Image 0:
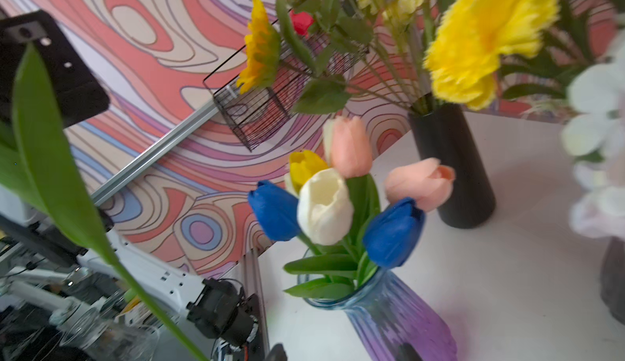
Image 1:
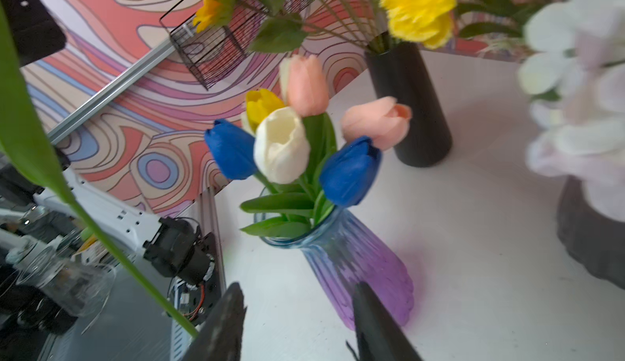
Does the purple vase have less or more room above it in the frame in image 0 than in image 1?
more
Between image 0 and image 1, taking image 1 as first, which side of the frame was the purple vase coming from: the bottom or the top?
the top
